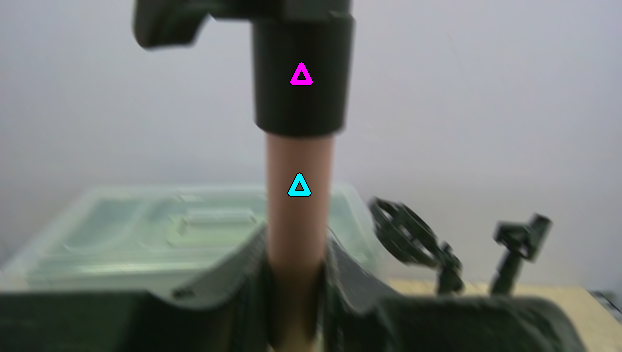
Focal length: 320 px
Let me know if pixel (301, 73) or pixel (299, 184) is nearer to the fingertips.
Pixel (299, 184).

